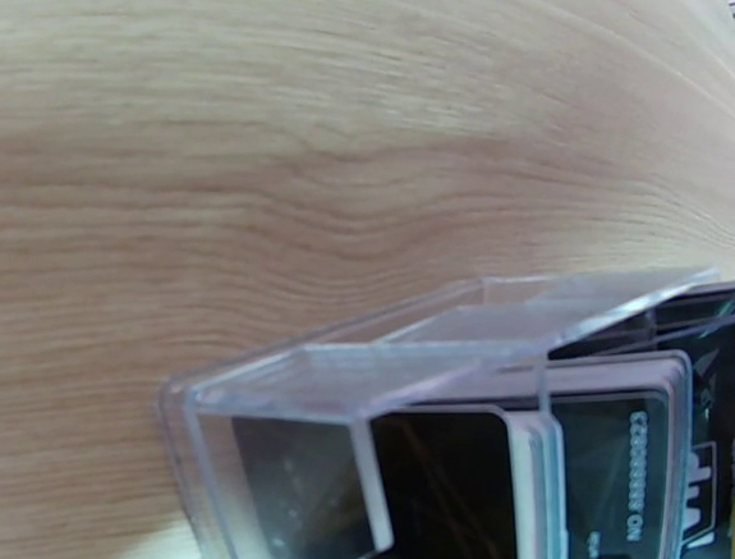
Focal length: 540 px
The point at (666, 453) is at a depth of 0.080 m.
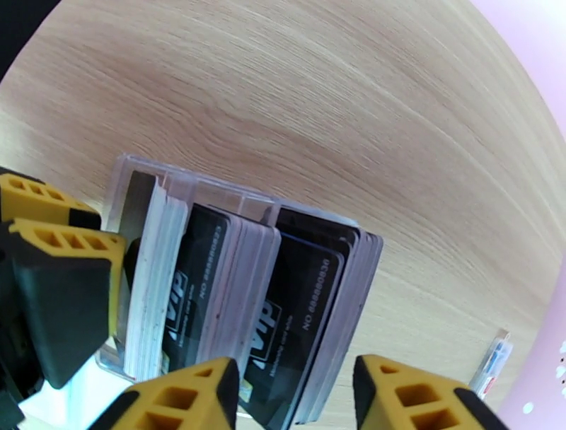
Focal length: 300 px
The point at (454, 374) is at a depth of 0.249 m.
